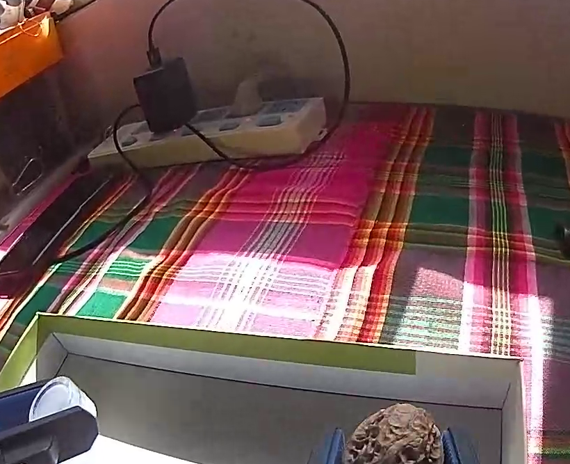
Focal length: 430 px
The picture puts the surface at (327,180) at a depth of 0.314 m.
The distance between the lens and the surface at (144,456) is 0.165 m.
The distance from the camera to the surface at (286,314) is 0.213 m.
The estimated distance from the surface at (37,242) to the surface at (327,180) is 0.259 m.
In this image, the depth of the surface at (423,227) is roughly 0.246 m.
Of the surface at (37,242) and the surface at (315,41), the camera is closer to the surface at (37,242).
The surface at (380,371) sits 0.149 m from the camera.
